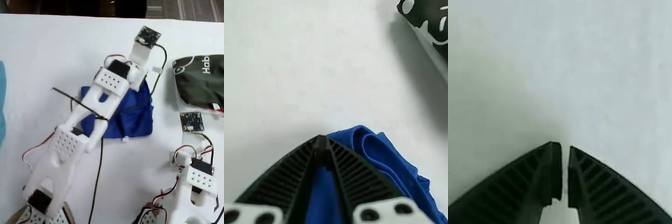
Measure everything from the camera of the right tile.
What is the depth value of pixel <662, 214> in cm? The camera is 9.6 centimetres from pixel <662, 214>.
depth from camera for pixel <598, 8>
(in cm) Maybe 12.6 centimetres.
Depth estimate for pixel <565, 201>, please. (in cm) I'd estimate 13.2 centimetres.
For this image, determine the depth of pixel <553, 169>. (in cm) The camera is 12.3 centimetres from pixel <553, 169>.
